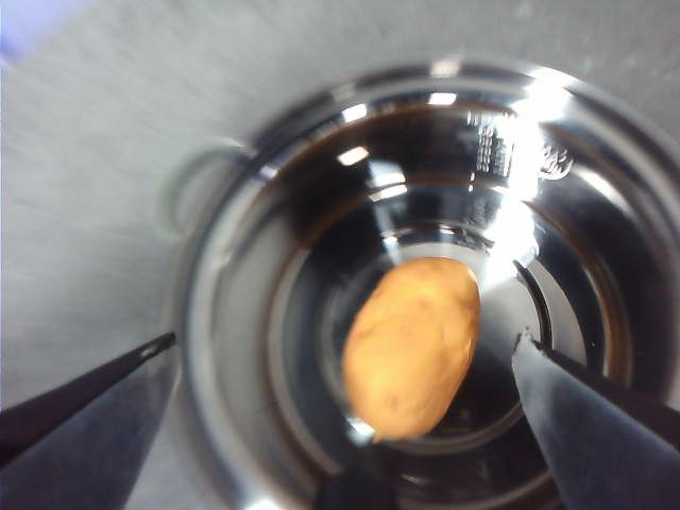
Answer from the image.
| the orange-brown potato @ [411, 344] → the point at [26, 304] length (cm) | 35 |
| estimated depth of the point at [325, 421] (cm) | 27 |
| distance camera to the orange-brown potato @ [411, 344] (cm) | 22 |
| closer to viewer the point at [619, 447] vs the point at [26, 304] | point at [619, 447] |
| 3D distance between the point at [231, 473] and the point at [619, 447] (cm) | 15 |
